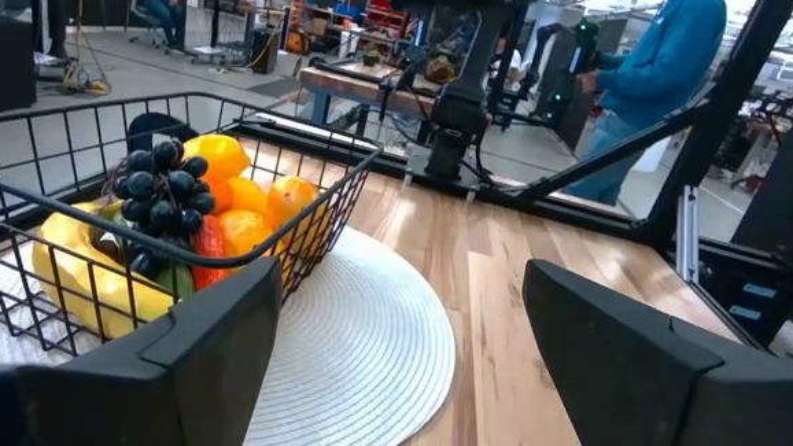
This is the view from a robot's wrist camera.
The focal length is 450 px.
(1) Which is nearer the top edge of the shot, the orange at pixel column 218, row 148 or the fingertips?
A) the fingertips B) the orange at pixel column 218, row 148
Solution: B
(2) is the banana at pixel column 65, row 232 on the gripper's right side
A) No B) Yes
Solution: A
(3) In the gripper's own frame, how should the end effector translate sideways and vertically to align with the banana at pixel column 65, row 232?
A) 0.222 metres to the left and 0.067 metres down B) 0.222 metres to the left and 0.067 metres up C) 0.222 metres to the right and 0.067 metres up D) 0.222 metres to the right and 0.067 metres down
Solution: A
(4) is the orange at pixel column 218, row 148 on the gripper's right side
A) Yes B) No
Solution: B
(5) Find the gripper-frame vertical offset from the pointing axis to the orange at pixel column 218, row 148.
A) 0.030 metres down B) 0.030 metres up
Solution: A
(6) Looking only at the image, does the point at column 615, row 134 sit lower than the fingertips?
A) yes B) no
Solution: B
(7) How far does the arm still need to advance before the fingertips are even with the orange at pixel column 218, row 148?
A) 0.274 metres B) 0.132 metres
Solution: A
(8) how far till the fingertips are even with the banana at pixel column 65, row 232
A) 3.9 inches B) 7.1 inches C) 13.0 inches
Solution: B
